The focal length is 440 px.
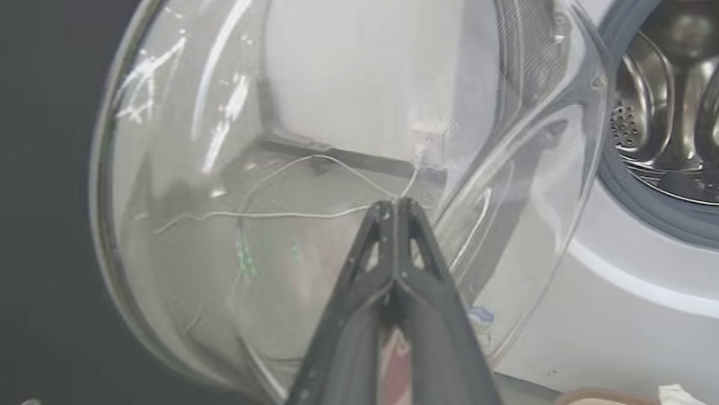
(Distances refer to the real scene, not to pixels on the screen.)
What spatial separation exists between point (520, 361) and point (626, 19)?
1.564ft

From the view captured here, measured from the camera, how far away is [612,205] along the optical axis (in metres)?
0.482

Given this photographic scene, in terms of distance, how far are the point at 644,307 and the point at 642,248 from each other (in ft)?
0.251

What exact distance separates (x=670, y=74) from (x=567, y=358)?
0.515 m

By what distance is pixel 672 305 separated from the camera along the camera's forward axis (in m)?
0.489

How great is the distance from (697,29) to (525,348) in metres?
0.584

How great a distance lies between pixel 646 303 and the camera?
500mm

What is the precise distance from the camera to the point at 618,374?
22.51 inches

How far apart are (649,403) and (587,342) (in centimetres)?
10.3

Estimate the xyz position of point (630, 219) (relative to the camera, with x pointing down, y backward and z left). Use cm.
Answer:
(2.0, -48.0, -31.2)

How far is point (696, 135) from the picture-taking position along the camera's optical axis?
723 mm

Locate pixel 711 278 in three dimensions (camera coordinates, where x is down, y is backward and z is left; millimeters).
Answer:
(89, -468, -404)

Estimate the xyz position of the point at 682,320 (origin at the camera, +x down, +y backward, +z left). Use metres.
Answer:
(0.142, -0.490, -0.384)

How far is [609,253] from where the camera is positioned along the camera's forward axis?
508 mm

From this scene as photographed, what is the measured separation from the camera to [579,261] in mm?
511

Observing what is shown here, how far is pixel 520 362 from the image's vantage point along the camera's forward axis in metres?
0.634

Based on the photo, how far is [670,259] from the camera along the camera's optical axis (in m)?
0.479
